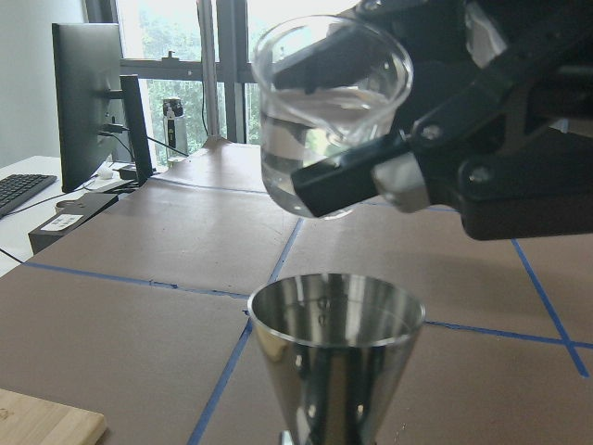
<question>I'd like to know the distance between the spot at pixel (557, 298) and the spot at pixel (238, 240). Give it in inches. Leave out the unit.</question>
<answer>20.2</answer>
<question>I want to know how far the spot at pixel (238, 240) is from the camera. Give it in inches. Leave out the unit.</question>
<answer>30.6</answer>
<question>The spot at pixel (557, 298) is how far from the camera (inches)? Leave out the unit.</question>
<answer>24.7</answer>
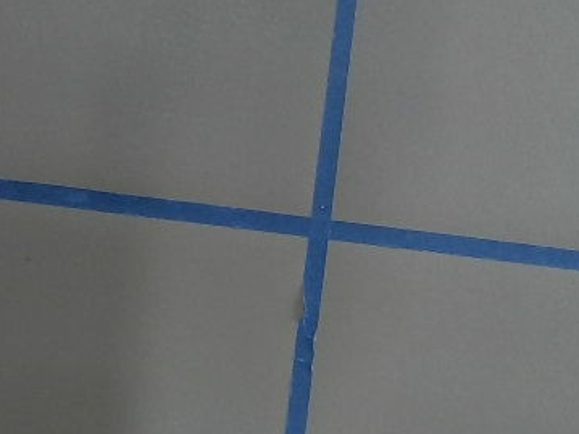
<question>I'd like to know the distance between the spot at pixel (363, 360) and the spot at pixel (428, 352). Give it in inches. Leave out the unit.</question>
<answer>1.3</answer>
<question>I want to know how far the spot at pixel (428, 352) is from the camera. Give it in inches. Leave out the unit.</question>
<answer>14.8</answer>
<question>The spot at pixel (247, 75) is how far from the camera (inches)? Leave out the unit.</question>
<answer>14.7</answer>
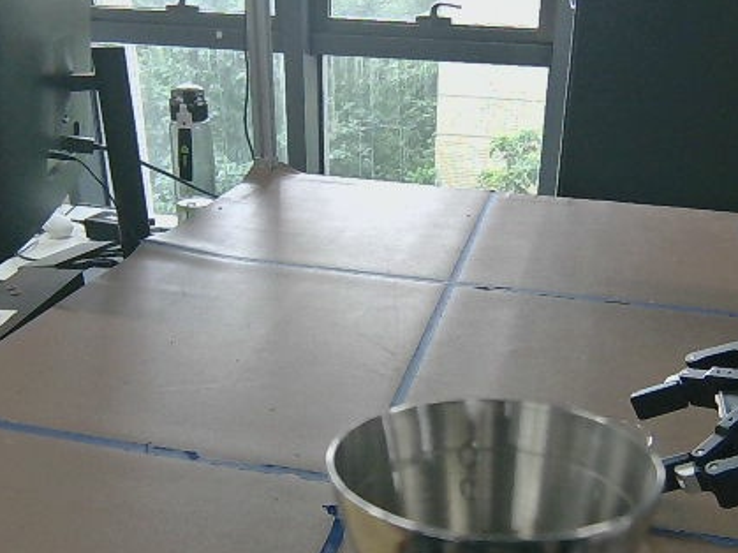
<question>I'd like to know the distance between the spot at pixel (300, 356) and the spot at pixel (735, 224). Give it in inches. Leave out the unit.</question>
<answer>29.2</answer>
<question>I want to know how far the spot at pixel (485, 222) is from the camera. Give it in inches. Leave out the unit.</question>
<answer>46.6</answer>
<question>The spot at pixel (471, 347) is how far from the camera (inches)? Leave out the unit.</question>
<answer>32.2</answer>
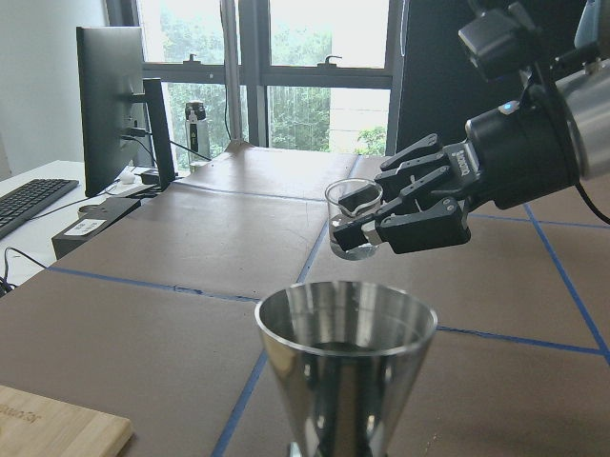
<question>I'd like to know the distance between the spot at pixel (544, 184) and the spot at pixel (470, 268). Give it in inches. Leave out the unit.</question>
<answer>17.5</answer>
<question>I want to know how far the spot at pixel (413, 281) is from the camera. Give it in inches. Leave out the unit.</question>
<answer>26.7</answer>
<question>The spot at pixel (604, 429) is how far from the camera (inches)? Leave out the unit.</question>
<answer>16.9</answer>
